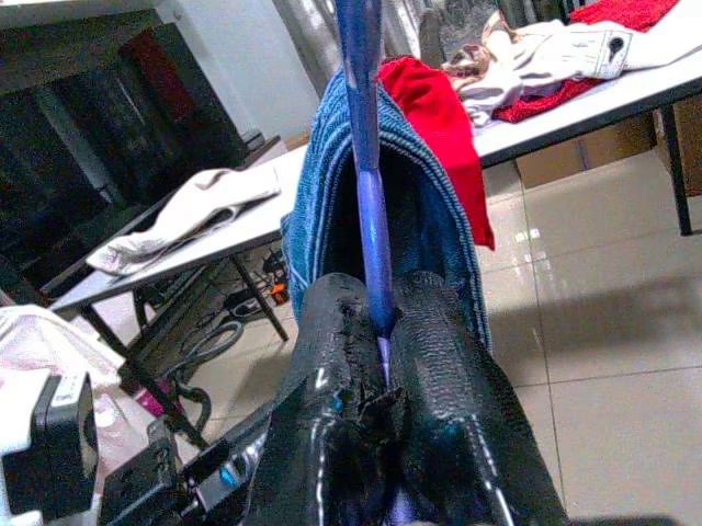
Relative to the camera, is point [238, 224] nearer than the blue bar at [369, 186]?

Nope

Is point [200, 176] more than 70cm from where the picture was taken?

Yep

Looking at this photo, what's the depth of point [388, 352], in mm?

72mm

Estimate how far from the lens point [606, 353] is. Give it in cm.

106.6cm

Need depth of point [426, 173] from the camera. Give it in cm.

12.2cm

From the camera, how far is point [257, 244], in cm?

83.4cm

